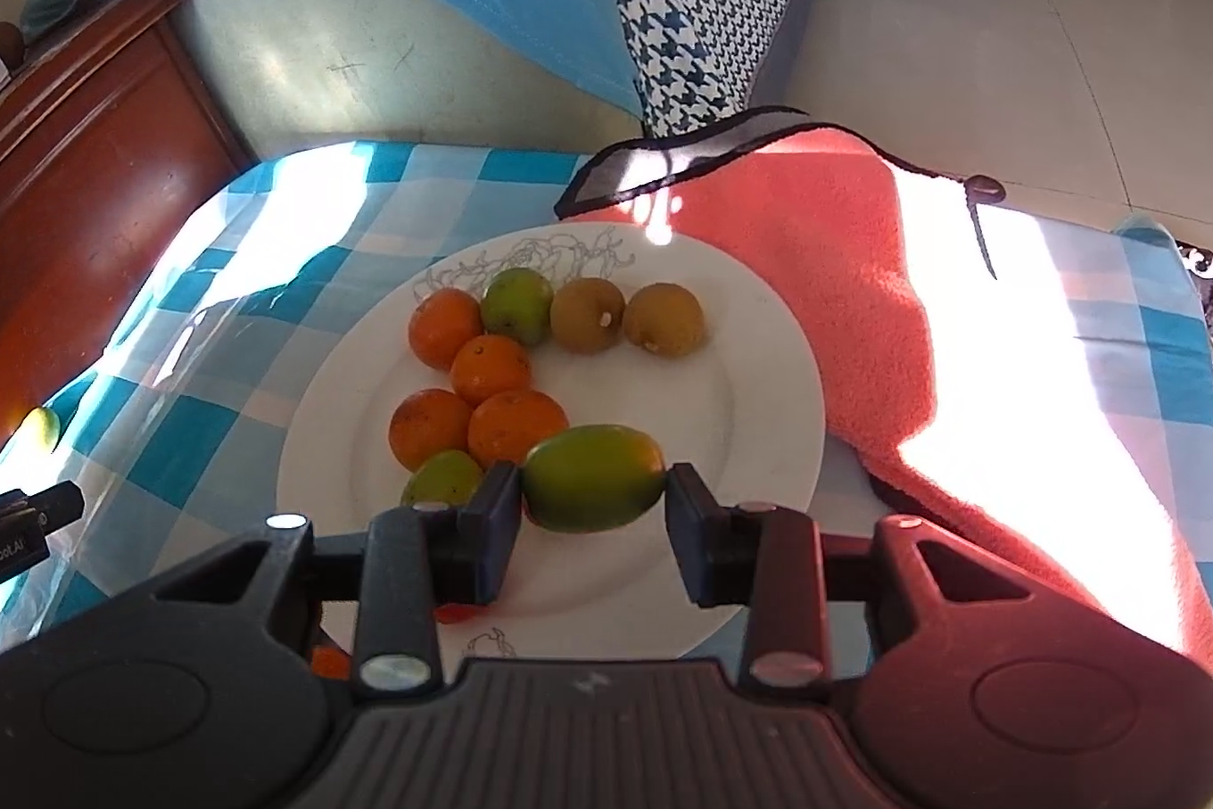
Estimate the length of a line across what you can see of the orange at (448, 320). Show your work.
Actual size ≈ 3.3 cm
Opposite edges: (415, 356), (472, 296)
Size in pixels = √((472 − 415)² + (356 − 296)²) = 83 px
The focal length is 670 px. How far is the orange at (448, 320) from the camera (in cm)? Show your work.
Distance from the camera = focal length × actual size ÷ size in pixels = 670 × 3.3 ÷ 83 = 26.6 cm
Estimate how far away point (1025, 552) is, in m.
0.153
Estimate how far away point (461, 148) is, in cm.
38.9
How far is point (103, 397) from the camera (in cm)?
33.4
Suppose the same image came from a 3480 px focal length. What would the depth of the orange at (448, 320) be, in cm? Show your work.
Distance from the camera = focal length × actual size ÷ size in pixels = 3480 × 3.3 ÷ 83 = 138.4 cm
